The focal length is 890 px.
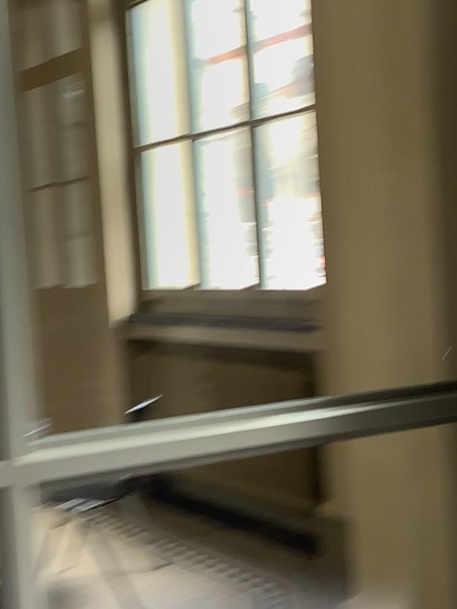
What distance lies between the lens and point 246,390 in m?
4.70

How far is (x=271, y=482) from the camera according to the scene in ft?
14.9

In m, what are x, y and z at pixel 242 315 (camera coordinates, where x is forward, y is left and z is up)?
(4.71, -0.07, -0.06)

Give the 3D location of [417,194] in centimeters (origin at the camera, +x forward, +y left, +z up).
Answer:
(252, -54, 31)

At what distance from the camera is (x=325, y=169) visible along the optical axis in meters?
2.96

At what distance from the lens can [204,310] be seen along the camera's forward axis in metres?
4.99

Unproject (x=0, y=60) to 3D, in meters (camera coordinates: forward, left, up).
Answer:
(1.34, 0.35, 0.37)

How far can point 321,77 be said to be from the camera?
292 cm

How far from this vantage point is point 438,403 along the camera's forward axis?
1.73m

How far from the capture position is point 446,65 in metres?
2.45

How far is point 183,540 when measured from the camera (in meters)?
4.32

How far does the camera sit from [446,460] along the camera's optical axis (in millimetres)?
2580
